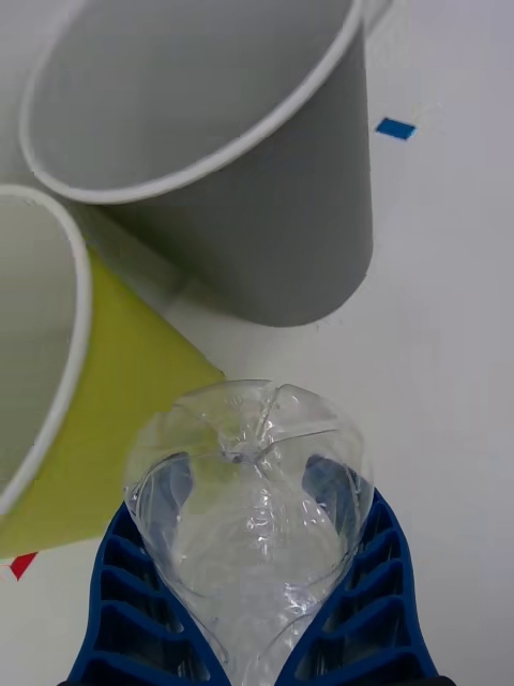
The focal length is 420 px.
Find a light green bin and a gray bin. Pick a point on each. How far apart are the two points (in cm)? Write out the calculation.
Light green bin: at (101, 430), depth ≈ 19.6 cm
Gray bin: at (258, 181), depth ≈ 19.5 cm
Gap across the image ≈ 13.7 cm
Depth gap = 19.6 - 19.5 = 0.1 cm
Total distance = √(gap across the image² + depth gap²) = √(13.7² + 0.1²) = 13.7 cm
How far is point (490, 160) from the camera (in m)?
0.368
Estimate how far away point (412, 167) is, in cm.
39.6
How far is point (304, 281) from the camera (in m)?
0.306
